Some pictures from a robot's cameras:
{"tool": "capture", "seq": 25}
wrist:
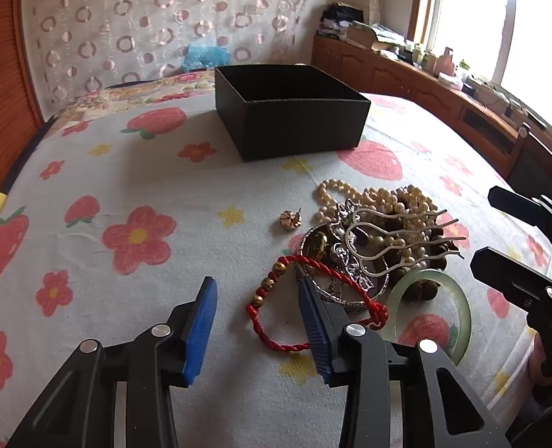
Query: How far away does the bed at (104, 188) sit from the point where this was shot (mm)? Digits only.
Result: 177
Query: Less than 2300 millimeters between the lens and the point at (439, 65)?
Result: Yes.
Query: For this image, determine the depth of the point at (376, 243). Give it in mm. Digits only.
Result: 157
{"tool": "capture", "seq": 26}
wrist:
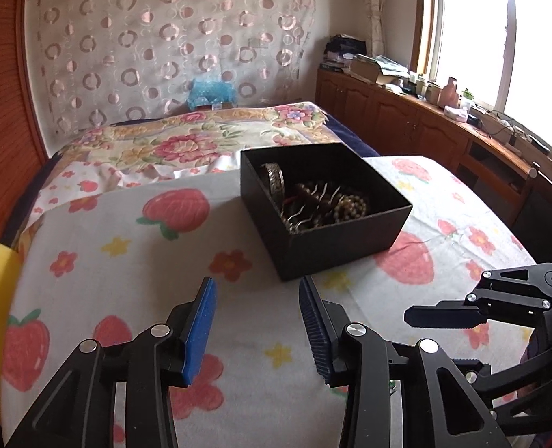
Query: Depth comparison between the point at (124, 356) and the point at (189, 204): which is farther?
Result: point at (189, 204)
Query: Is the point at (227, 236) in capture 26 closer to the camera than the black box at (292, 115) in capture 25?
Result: No.
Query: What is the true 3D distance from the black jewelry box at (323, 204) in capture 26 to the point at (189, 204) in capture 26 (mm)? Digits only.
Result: 144
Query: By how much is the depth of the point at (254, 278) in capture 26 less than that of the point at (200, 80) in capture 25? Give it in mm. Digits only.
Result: 912
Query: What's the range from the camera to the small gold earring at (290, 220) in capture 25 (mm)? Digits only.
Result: 168
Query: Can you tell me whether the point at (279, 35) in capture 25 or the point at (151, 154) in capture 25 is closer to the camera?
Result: point at (151, 154) in capture 25
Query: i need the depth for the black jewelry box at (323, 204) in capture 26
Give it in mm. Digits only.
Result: 243
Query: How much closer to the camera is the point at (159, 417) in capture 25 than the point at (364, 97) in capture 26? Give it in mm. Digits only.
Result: 1550
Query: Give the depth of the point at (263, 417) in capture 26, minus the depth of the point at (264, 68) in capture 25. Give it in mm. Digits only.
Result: -138
